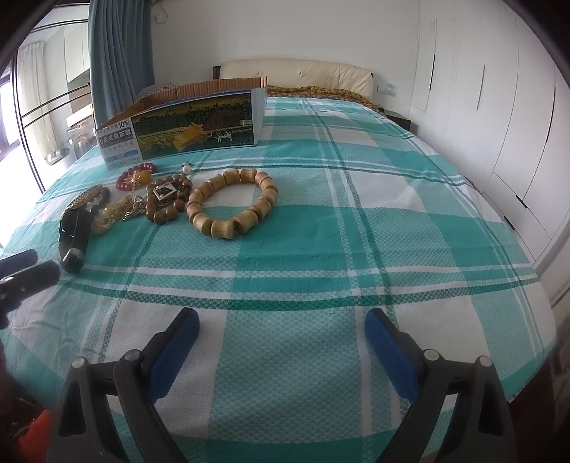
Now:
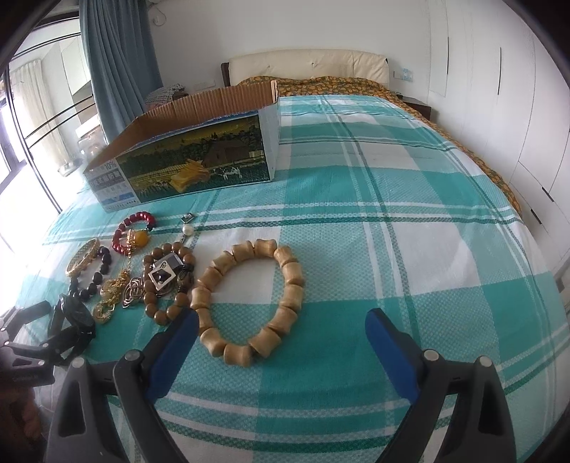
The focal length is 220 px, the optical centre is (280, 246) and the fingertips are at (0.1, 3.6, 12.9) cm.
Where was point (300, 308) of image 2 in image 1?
[273, 204]
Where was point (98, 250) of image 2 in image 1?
[100, 190]
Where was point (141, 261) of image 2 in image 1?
[144, 190]
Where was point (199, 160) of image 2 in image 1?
[200, 124]
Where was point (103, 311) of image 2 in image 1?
[103, 223]
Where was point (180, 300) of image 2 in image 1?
[178, 205]
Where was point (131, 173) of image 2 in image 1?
[141, 132]
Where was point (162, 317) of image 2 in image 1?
[161, 216]
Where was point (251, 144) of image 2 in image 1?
[243, 114]
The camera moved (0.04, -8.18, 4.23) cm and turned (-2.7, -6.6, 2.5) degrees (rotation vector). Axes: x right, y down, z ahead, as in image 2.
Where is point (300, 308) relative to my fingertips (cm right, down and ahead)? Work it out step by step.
In image 1: (273, 204)
Lens distortion: small
With the camera's turn undone = (273, 204) rotated by (2.7, 6.6, -2.5) degrees = (296, 193)
Shift in y = 193 - 308 = -115 px
Pixels from centre = 193 - 246 = -53 px
Depth = (focal length × move down - pixels from centre × move ahead) / shift = (220 × (-8.18) - (-53) × 4.23) / (-115) = (-1799.6 - (-224.19)) / (-115) = -1575.41 / (-115) = 13.7 cm
Right of the camera = (x - centre x) × depth / focal length = (300 - 280) × 13.7 / 220 = 1.2 cm
Down from the camera = (y - centre y) × depth / focal length = (308 - 246) × 13.7 / 220 = 3.9 cm
From the fingertips = (right, down, depth) - fingertips = (1.2, 3.9, 13.7) - (0.1, 3.6, 12.9) = (1.1, 0.3, 0.8) cm
Would the fingertips close on that exact spot? maybe
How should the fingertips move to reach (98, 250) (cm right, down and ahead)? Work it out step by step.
In image 1: (100, 190)
Lens distortion: too large to triangulate
Estimated depth ≈ 19.3 cm
Right of the camera ≈ -21.5 cm
Down from the camera ≈ 0.5 cm
From the fingertips = (right, down, depth) - fingertips = (-21.5, 0.5, 19.3) - (0.1, 3.6, 12.9) = (-21.6, -3.1, 6.4) cm
Would the fingertips close on that exact spot? no
